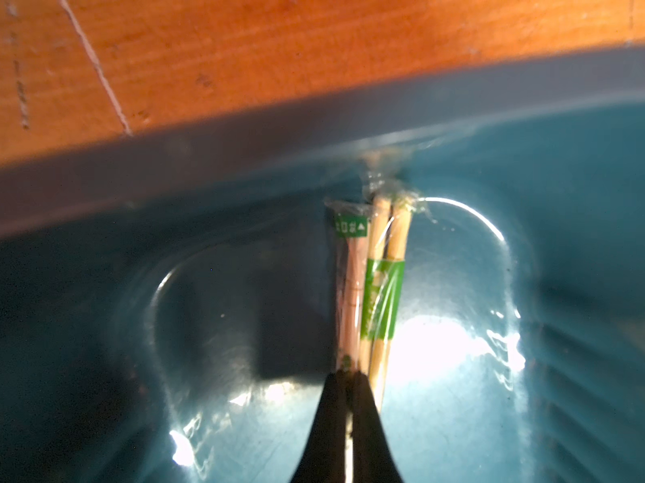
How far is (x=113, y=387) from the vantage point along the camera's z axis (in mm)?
86

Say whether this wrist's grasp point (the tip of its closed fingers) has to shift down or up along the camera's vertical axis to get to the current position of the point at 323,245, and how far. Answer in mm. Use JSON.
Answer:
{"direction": "up", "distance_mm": 47}

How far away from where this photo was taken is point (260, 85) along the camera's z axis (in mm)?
82

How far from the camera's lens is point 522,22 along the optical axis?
0.079m

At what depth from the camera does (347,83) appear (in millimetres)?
82

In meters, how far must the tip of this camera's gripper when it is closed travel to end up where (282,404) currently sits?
0.023

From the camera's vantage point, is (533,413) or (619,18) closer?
(619,18)

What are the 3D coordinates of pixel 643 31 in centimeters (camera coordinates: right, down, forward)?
(10.6, -6.5, 7.9)

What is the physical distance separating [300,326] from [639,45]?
144mm

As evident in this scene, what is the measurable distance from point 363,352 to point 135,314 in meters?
0.074

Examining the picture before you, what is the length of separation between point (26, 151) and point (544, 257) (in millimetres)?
161

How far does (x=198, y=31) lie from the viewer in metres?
0.079

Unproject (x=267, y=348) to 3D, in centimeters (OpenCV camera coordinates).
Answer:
(-1.8, 3.4, 9.6)

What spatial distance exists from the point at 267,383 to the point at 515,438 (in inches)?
4.02

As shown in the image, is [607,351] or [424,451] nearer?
[607,351]

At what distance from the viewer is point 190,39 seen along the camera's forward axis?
0.262ft

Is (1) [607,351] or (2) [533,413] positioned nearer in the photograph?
(1) [607,351]

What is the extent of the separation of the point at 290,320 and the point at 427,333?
49 mm

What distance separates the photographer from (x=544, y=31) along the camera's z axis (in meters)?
0.079

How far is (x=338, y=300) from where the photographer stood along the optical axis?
9.1cm

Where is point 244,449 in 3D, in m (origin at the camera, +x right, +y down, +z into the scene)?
(-0.028, 0.070, 0.103)

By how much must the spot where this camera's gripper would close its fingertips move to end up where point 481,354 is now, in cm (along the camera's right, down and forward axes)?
(5.2, -0.8, 0.2)

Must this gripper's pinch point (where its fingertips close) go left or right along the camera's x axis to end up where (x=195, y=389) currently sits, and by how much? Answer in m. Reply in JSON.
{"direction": "left", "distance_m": 0.051}

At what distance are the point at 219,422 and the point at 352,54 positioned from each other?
12.3 centimetres

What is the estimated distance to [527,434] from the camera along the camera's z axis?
0.106m
